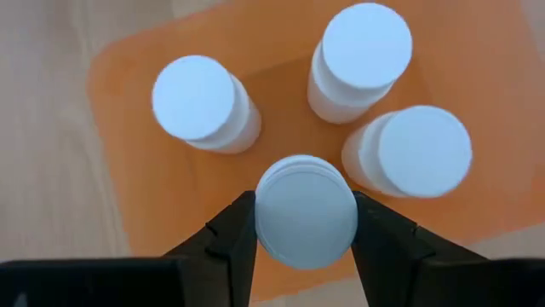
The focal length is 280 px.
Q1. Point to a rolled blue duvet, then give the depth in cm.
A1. This photo doesn't show any rolled blue duvet.

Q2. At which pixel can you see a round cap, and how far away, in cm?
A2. (271, 223), 8.7 centimeters

